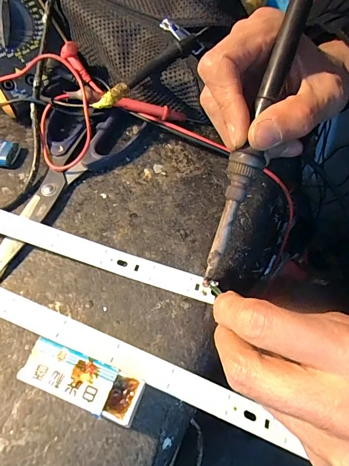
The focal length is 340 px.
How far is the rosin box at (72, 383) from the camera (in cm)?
17.6
